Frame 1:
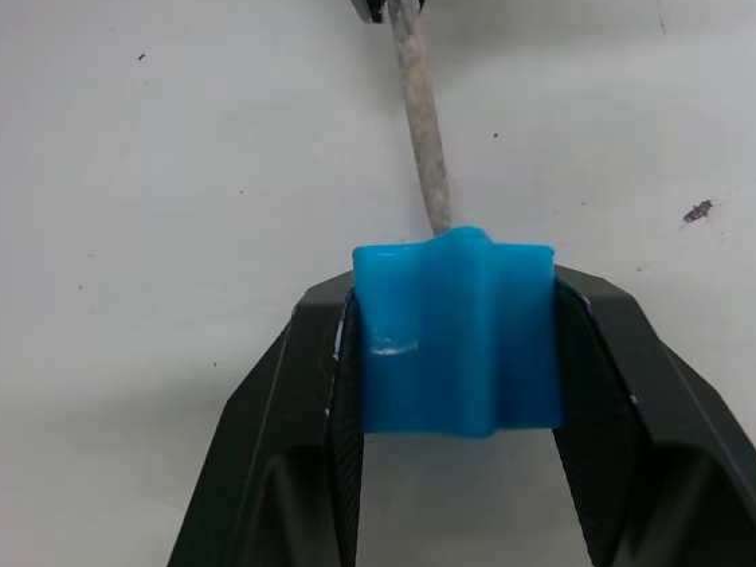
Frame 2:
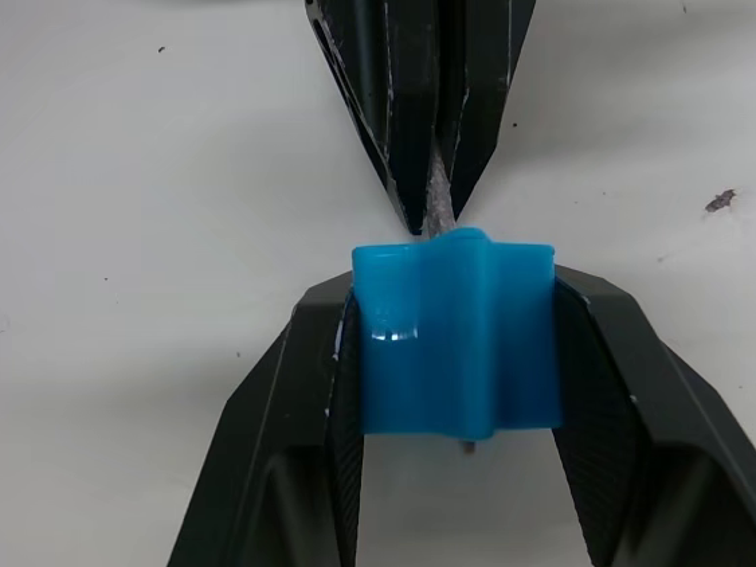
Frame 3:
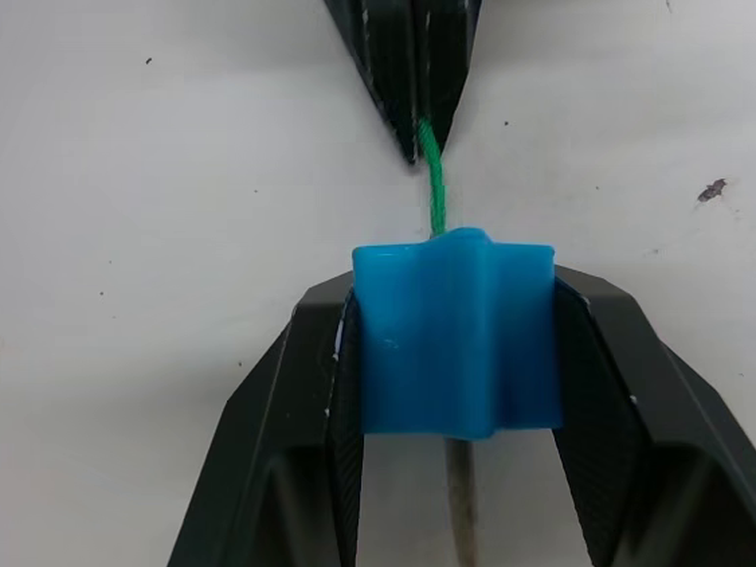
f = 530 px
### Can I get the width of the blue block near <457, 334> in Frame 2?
29 mm

